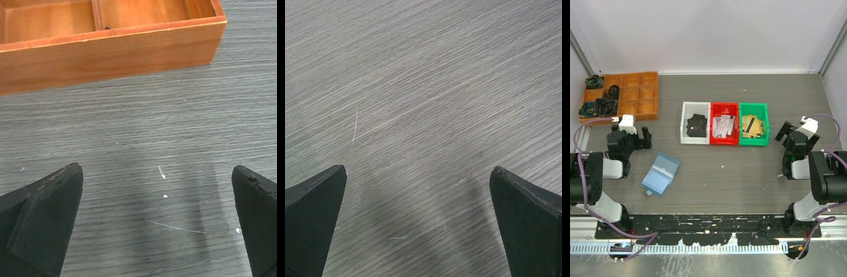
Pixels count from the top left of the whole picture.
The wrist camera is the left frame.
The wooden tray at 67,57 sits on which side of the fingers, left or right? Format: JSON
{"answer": "left"}
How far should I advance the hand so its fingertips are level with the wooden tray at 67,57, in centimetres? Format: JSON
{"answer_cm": 7.3}
